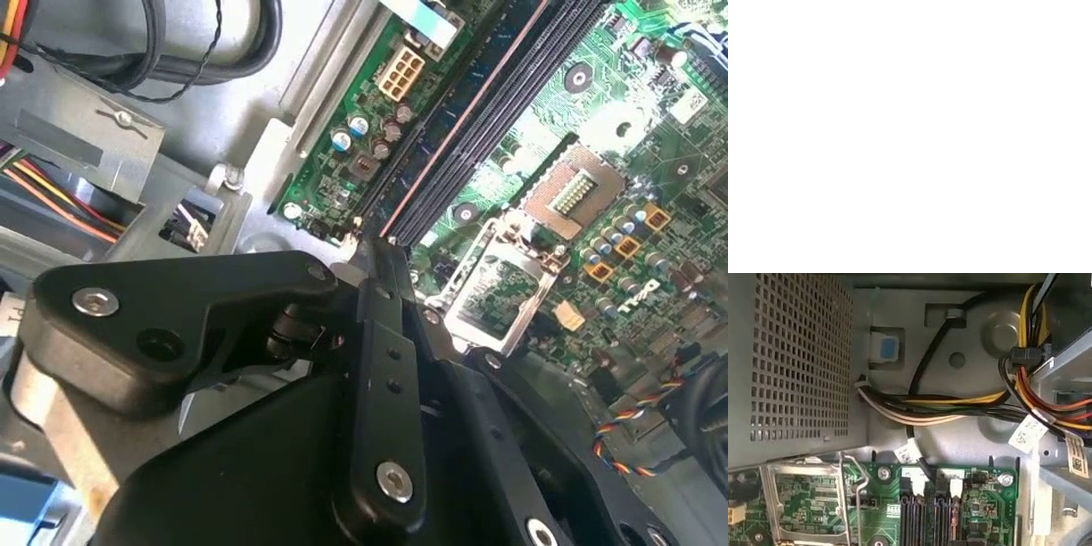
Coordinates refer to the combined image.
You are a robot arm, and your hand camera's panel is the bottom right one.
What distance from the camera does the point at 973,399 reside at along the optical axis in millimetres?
227

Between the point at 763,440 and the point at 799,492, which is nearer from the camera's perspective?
the point at 763,440

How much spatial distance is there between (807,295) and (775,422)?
2.11 inches

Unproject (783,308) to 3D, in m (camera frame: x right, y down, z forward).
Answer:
(-0.042, -0.033, 0.134)

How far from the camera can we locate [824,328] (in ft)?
0.562

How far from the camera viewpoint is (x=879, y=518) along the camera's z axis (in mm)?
231

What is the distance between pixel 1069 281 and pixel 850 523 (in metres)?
0.167

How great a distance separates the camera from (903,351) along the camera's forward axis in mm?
243

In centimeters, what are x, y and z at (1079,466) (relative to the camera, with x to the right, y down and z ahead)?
(8.3, 2.8, 18.1)

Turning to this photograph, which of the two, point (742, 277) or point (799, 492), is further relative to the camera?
point (799, 492)

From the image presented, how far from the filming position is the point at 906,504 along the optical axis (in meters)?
0.222

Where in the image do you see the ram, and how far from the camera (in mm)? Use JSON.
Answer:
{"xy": [941, 532], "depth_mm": 220}

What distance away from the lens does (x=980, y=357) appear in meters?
0.237

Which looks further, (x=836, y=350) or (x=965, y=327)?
(x=965, y=327)

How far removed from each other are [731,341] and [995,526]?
175 millimetres

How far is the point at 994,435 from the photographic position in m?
0.234

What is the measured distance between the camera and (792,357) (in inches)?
5.53

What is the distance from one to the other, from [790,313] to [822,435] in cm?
5.4
